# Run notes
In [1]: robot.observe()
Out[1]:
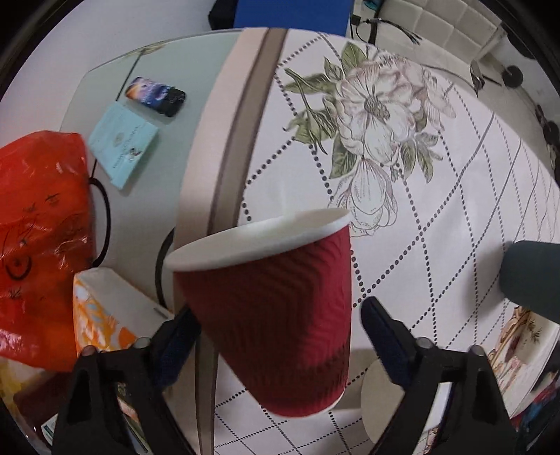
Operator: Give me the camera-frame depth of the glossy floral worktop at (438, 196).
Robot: 13.1 cm
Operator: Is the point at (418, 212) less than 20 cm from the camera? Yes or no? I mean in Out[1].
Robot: yes
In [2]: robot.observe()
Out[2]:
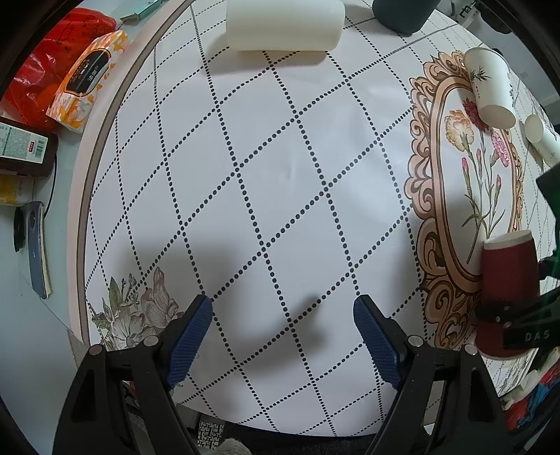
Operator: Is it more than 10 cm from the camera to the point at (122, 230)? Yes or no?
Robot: yes
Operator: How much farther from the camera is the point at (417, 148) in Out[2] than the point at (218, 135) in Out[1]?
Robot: 6.1 cm
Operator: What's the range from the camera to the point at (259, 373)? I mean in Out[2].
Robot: 19.2 cm
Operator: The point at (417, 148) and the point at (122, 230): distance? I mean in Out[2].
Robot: 33.3 cm
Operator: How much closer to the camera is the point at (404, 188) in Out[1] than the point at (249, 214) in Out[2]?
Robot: 5.7 cm
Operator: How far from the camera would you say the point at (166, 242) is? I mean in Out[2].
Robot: 19.2 cm
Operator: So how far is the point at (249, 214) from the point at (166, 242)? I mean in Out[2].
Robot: 9.0 cm
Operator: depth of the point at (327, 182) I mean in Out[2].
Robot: 18.4 cm
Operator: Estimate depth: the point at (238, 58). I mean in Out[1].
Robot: 11.7 cm
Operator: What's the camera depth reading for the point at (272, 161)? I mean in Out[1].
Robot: 13.0 cm
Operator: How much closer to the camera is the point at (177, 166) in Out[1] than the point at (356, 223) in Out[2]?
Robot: 5.2 cm
